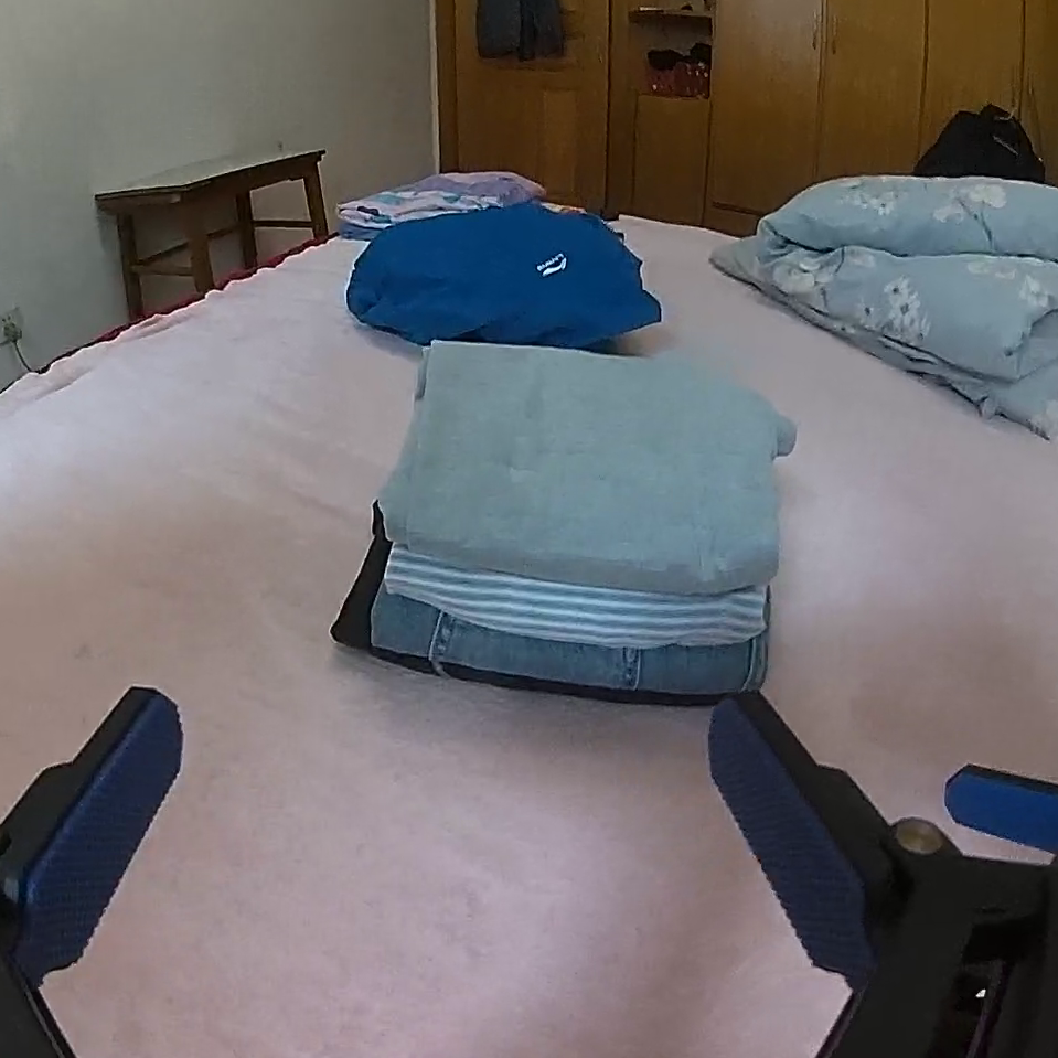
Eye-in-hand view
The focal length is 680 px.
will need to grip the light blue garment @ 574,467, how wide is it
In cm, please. 18.4 centimeters.
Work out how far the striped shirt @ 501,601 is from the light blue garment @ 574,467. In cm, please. 7.4 centimeters.
